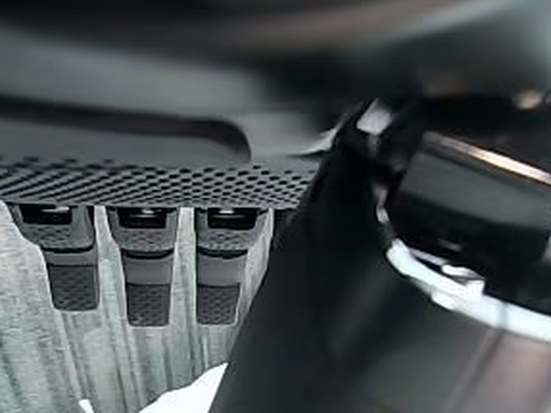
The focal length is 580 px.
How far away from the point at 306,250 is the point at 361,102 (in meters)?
0.02

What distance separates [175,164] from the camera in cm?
8.1

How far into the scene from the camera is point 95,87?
0.196 ft

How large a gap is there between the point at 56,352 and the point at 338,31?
0.86 m

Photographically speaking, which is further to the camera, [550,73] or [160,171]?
[160,171]

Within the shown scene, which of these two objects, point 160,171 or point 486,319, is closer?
point 486,319

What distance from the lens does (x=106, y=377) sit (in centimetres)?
91.0

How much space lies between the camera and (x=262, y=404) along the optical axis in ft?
0.21

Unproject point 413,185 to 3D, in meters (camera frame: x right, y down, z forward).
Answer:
(0.014, -0.002, 0.065)

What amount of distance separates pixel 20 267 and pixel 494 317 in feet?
2.55

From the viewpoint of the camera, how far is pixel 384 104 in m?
0.07

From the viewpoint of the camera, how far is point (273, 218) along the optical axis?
15.3 cm

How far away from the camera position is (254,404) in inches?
2.60

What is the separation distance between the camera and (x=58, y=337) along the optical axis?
81.8 centimetres

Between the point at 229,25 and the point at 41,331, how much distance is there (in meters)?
0.83

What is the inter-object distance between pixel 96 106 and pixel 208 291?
0.11 metres

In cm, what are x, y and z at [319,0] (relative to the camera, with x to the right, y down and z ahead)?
(0.3, -1.7, 5.5)

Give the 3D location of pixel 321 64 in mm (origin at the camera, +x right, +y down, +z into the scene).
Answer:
(4, -13, 60)

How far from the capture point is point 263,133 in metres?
0.07

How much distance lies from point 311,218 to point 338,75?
0.047 feet
